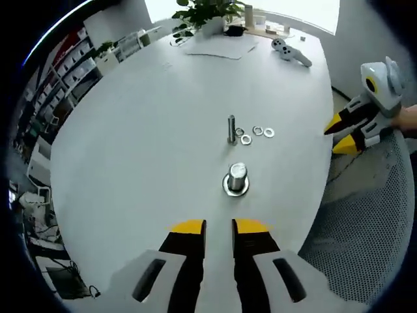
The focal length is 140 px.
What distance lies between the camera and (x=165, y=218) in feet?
0.62

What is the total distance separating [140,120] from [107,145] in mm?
112

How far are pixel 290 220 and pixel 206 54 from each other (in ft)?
1.87

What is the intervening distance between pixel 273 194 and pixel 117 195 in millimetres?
279

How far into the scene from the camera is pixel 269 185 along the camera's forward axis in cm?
19.6

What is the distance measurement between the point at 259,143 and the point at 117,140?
31.7 centimetres

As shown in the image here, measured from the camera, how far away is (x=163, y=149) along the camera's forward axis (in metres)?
0.24

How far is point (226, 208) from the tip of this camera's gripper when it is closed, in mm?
70

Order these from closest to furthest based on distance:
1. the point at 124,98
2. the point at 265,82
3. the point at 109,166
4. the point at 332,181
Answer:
the point at 332,181 → the point at 109,166 → the point at 265,82 → the point at 124,98

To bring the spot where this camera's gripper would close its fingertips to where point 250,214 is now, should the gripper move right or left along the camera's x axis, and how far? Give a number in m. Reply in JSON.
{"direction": "right", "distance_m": 0.052}

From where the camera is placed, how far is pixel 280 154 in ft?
0.70

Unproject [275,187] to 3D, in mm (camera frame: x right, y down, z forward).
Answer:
(91, 44, 193)

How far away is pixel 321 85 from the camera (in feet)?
0.96

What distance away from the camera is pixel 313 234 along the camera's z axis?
15.3cm

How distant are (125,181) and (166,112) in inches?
6.82

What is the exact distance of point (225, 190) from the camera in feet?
0.66

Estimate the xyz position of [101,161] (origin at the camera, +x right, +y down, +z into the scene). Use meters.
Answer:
(-0.279, 0.005, 0.254)

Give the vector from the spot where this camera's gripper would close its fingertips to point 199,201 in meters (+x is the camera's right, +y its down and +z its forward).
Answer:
(-0.021, 0.012, 0.073)

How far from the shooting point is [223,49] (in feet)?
1.39

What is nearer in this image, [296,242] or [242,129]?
[296,242]

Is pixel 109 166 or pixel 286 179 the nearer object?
pixel 286 179

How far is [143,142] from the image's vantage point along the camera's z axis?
257 mm

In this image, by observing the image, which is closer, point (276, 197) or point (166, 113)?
point (276, 197)

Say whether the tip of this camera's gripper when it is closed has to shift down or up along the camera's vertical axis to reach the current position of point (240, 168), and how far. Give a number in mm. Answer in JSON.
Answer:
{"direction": "up", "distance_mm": 41}

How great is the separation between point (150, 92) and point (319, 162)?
44.9 cm

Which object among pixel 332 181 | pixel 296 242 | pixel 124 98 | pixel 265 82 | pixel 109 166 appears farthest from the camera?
pixel 124 98

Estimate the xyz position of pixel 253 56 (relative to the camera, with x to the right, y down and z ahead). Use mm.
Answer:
(140, -377, 387)
